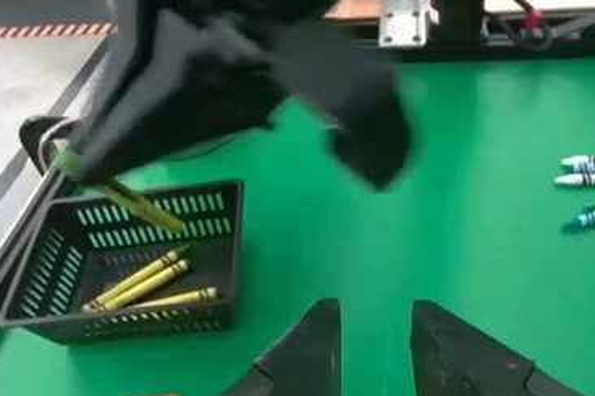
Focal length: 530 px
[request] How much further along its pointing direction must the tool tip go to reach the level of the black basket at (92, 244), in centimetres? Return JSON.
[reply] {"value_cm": 29.8}
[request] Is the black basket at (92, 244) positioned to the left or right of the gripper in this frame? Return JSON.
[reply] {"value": "left"}
